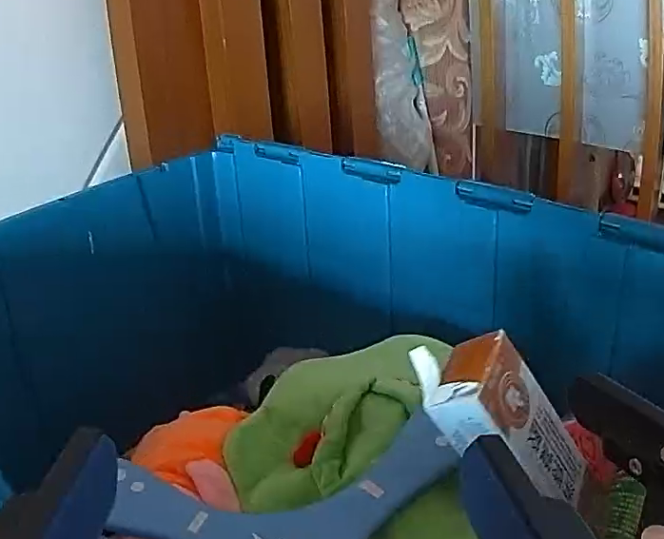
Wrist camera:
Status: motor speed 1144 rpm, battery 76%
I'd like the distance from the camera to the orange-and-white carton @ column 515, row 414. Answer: Roughly 9.9 in from the viewpoint.
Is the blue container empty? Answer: No, it has things inside.
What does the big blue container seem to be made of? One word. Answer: Plastic
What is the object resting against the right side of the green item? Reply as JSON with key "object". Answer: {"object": "small carton"}
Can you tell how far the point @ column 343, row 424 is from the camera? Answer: 14.1 in or so.
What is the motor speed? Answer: The motor speed is 1144 rpm.
